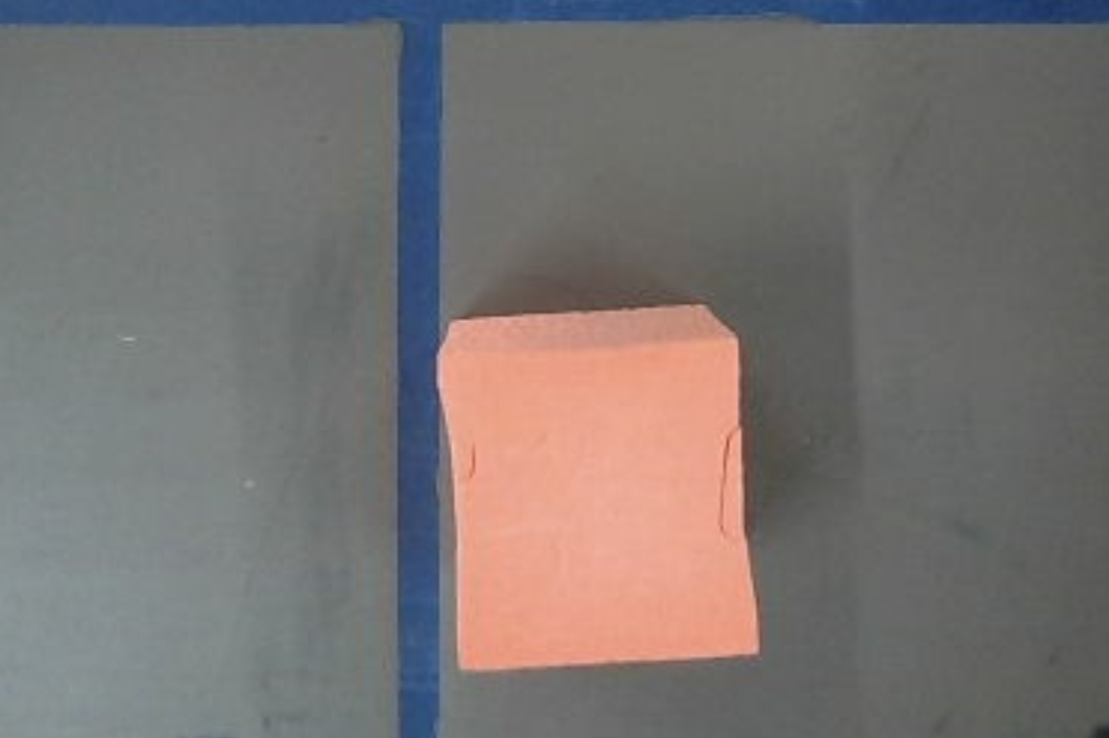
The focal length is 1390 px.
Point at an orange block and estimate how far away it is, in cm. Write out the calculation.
Pixel: (590, 419)
Edges: (457, 497), (740, 477)
Apparent size = sqrt((740 - 457)^2 + (497 - 477)^2) = 284 px
True size ≈ 5.5 cm
Depth = focal length * true size / apparent size = 1390 * 5.5 / 284 = 26.9 cm
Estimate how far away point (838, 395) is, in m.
0.33
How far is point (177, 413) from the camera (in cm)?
32.4
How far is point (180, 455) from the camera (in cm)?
32.5
